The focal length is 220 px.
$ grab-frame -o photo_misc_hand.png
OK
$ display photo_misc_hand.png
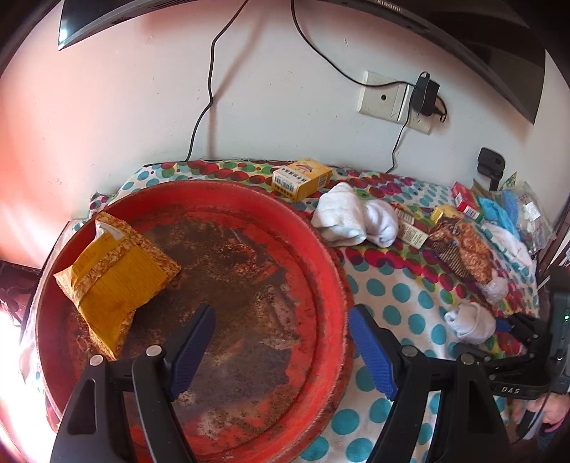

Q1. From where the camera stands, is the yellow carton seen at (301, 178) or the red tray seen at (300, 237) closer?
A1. red tray

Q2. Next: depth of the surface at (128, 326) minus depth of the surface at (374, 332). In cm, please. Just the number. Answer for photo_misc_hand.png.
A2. 6.1

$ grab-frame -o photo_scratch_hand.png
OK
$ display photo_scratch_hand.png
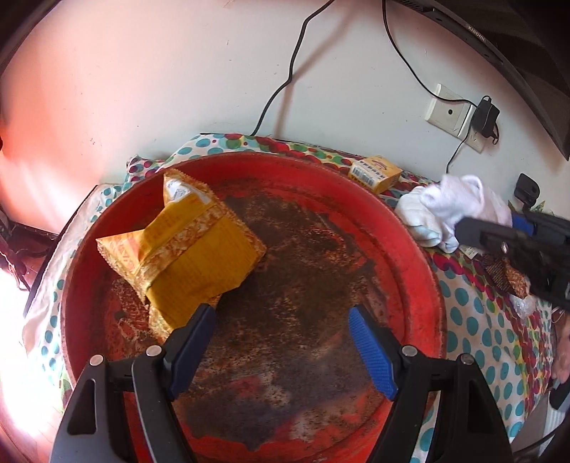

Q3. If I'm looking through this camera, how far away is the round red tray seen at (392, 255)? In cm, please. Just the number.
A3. 21.7

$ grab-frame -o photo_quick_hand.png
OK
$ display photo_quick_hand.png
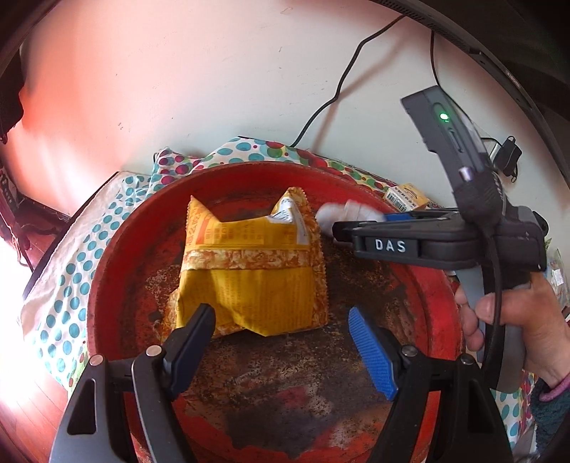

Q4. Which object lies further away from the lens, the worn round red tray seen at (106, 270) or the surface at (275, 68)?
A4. surface at (275, 68)

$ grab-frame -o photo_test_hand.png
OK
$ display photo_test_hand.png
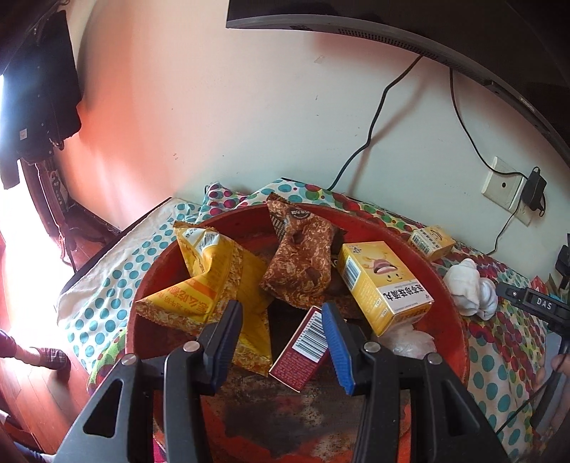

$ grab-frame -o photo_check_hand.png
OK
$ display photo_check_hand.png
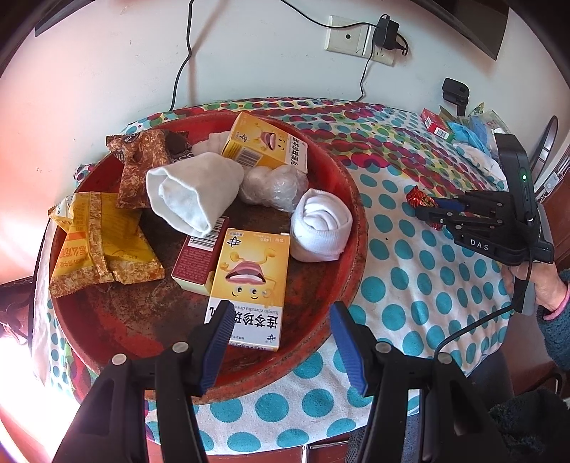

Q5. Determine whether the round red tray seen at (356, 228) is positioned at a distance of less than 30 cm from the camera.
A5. Yep.

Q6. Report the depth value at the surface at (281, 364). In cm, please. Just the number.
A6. 11.5

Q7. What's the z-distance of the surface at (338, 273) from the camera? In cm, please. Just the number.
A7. 17.5

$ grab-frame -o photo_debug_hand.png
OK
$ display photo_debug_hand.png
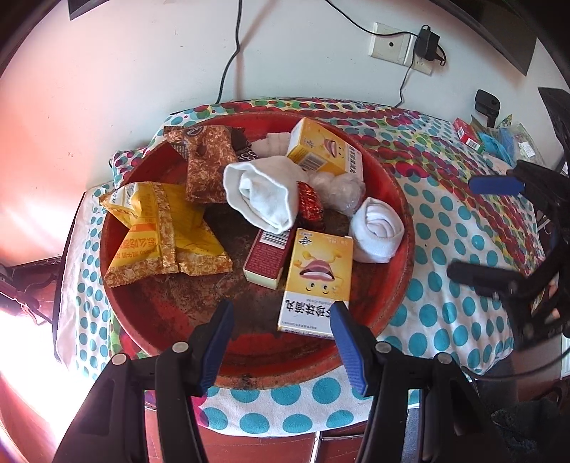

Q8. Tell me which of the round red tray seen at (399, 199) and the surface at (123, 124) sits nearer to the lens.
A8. round red tray seen at (399, 199)

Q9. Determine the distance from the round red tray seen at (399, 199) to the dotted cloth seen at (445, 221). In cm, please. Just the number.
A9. 11.1

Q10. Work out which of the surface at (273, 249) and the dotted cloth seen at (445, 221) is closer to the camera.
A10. surface at (273, 249)

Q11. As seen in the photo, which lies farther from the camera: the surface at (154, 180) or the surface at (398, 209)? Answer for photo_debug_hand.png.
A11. surface at (154, 180)

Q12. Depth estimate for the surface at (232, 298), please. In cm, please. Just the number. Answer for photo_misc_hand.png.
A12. 20.2

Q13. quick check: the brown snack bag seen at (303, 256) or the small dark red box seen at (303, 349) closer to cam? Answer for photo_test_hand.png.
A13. small dark red box

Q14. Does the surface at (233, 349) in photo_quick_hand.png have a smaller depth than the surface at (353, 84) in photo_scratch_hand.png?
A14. Yep.

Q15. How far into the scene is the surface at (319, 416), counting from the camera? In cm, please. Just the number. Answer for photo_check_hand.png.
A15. 12.7

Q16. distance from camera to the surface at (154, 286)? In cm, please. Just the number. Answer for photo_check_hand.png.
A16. 16.9

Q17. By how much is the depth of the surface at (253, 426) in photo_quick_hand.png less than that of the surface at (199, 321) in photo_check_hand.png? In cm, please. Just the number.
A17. 5.0

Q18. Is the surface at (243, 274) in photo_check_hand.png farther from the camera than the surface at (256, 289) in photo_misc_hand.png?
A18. Nope.

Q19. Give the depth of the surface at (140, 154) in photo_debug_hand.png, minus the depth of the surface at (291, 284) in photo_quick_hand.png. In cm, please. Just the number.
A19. 22.6

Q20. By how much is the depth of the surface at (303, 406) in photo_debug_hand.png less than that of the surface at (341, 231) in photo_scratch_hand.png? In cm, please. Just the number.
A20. 9.0

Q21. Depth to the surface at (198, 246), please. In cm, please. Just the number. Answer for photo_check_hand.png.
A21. 16.0

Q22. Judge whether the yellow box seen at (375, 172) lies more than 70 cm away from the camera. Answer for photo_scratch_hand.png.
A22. Nope.

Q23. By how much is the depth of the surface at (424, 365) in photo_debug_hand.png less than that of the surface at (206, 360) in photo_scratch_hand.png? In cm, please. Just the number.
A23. 7.4

